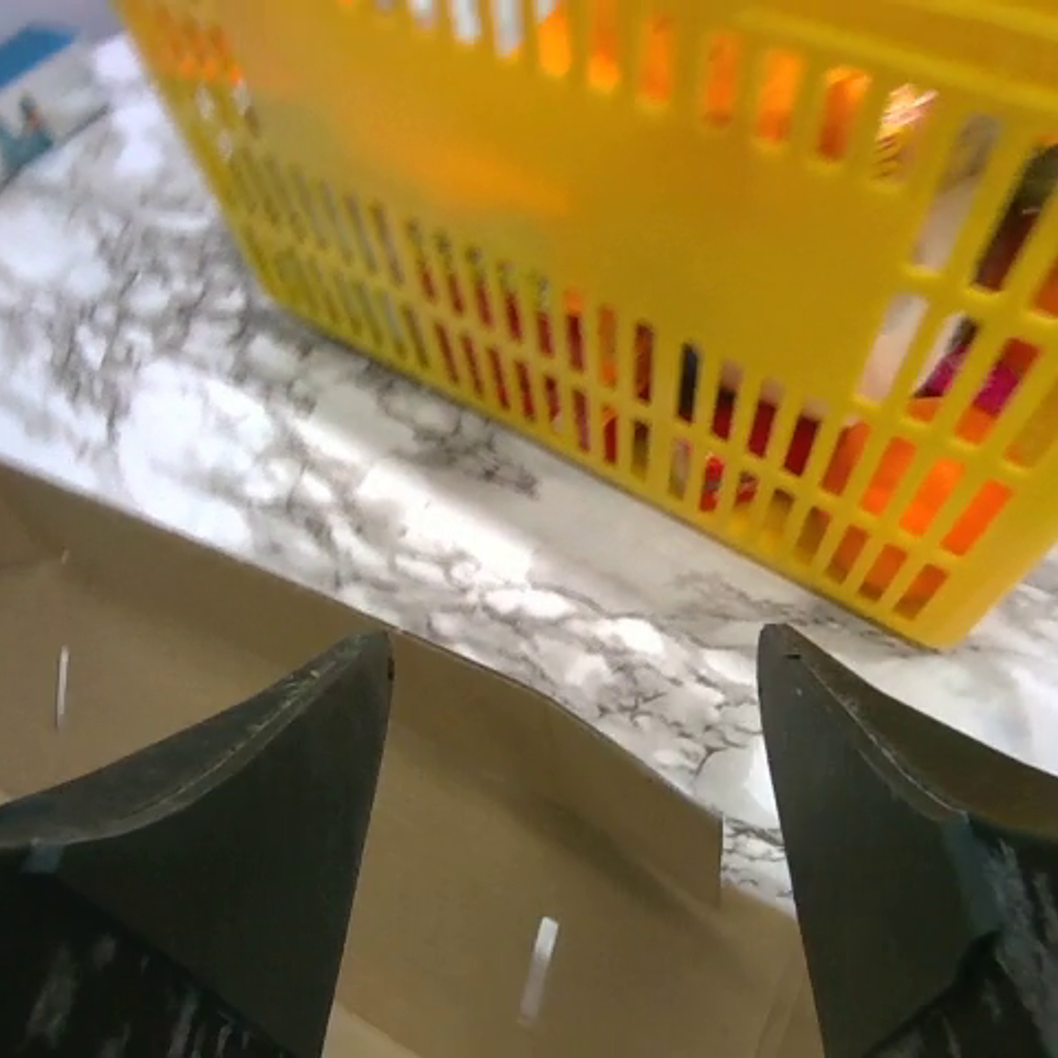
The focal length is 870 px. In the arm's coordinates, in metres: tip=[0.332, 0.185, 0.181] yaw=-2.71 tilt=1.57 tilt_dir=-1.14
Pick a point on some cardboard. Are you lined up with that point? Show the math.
Cardboard: at (519, 827)
Spot straight below the gripper: (574, 906)
Gap right in the picture ≈ -0.018 m
Gap up in the picture ≈ 0.021 m
Picture right, in the arm's axes = (cos(yaw), sin(yaw)) = (cos(-2.71), sin(-2.71)) = (-0.908, -0.418)
Picture up, in the arm's axes = (-sin(yaw), cos(yaw)) = (0.418, -0.908)
Move = gap right × picture right + gap up × picture up = -0.018 × (-0.908, -0.418) + 0.021 × (0.418, -0.908) = (0.025, -0.012) m
New position = tip + move = (0.332, 0.185) + (0.025, -0.012) = (0.357, 0.173) m
Length of the move = √(0.025² + (-0.012)²) = 0.028 m
Lined up (within 0.02 m)? 0.028 ≥ 0.02, so no
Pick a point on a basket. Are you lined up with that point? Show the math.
Basket: at (856, 281)
Spot straight below the gripper: (574, 906)
Gap right in the picture ≈ 0.072 m
Gap up in the picture ≈ 0.114 m
Picture right, in the arm's axes = (cos(yaw), sin(yaw)) = (cos(-2.71), sin(-2.71)) = (-0.908, -0.418)
Picture up, in the arm's axes = (-sin(yaw), cos(yaw)) = (0.418, -0.908)
Move = gap right × picture right + gap up × picture up = 0.072 × (-0.908, -0.418) + 0.114 × (0.418, -0.908) = (-0.018, -0.134) m
New position = tip + move = (0.332, 0.185) + (-0.018, -0.134) = (0.314, 0.051) m
Length of the move = √((-0.018)² + (-0.134)²) = 0.135 m
Lined up (within 0.02 m)? 0.135 ≥ 0.02, so no
